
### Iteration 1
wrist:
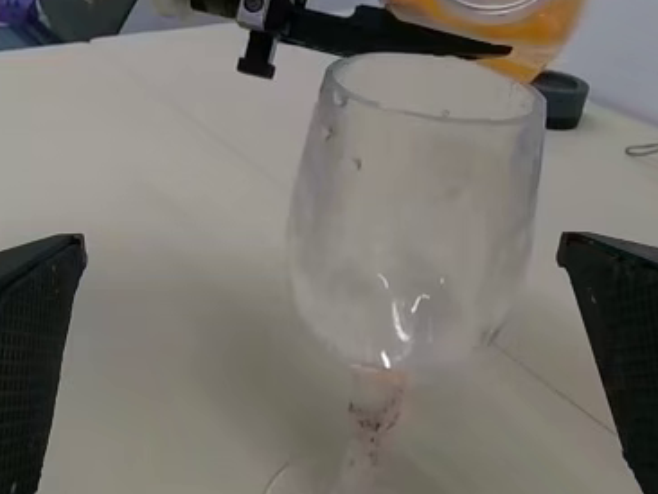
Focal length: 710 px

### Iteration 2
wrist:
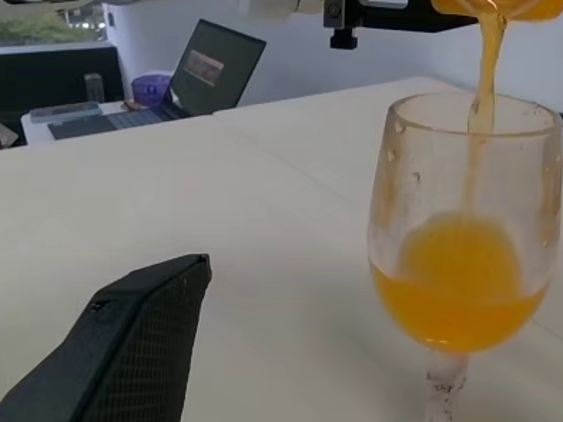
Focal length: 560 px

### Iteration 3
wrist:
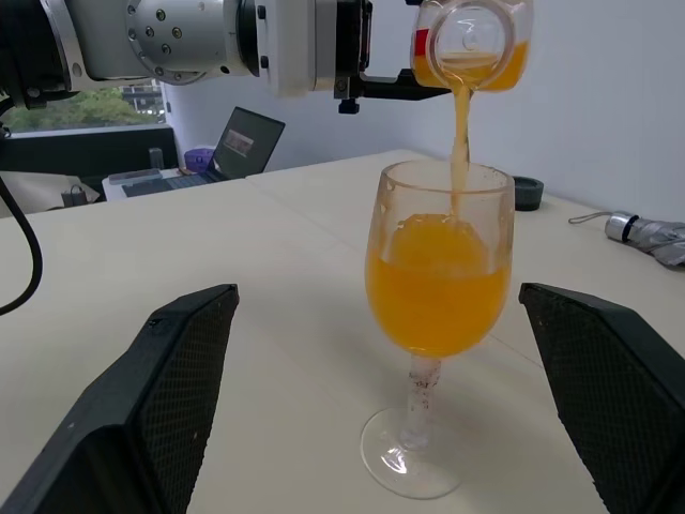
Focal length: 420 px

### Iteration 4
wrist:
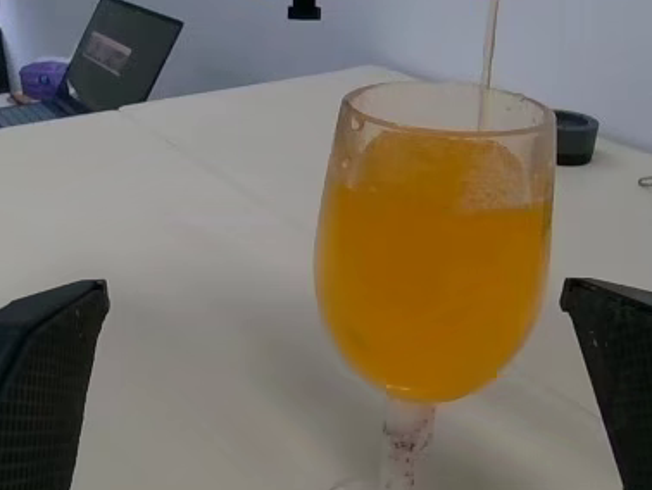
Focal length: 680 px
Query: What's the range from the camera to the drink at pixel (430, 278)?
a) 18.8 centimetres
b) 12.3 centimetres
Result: a
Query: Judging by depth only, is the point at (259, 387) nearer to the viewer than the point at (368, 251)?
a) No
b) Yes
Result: a
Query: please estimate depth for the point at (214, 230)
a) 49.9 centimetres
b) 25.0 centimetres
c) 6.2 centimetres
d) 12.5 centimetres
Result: a
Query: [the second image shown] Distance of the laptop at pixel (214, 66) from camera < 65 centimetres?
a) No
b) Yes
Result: a
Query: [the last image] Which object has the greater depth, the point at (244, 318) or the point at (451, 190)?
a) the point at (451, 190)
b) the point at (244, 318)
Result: b
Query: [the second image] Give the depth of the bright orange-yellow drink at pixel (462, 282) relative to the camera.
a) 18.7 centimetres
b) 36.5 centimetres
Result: a
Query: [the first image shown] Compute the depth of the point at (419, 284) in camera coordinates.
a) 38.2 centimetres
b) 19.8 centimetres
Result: b
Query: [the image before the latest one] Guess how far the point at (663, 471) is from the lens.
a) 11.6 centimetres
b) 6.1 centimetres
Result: b
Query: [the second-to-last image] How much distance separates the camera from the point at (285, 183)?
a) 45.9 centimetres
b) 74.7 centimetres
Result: b
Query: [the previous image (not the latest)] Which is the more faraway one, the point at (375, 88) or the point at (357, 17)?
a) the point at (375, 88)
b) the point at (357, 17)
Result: a
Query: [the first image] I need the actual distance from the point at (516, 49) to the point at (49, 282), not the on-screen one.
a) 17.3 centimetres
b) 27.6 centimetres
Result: a
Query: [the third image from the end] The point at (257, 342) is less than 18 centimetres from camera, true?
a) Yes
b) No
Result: b
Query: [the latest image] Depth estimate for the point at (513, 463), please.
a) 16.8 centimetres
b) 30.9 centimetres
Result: b
